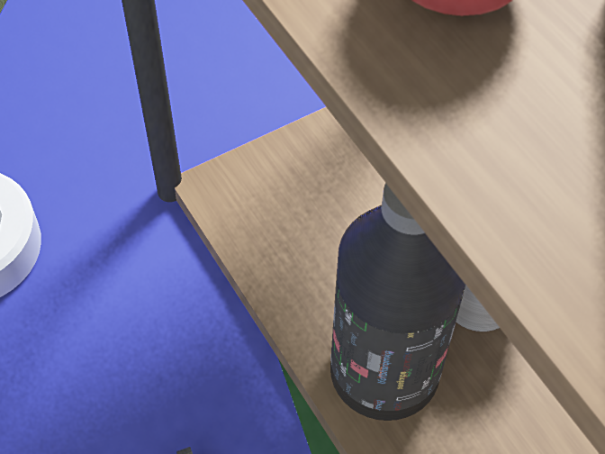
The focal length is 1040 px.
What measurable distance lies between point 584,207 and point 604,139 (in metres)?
0.03

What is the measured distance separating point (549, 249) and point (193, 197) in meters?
0.41

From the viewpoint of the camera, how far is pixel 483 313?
641mm

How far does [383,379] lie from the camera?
58.7 cm

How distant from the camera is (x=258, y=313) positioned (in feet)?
2.21

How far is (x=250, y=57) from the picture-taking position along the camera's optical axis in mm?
821

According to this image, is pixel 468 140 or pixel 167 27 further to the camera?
pixel 167 27

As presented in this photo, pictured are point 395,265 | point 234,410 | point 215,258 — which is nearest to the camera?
point 395,265

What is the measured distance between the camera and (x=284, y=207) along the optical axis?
28.39 inches

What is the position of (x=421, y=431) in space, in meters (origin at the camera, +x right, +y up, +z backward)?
(0.073, -0.125, -0.630)

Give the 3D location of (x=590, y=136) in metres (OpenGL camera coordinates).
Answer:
(0.105, 0.033, -0.379)

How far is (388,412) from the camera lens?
62.3cm

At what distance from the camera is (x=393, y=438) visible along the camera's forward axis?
628 millimetres

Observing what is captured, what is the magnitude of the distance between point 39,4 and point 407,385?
465 mm

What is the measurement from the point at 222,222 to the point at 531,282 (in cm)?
39.2

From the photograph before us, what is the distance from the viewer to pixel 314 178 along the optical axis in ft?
2.41

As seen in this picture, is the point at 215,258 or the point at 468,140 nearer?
the point at 468,140
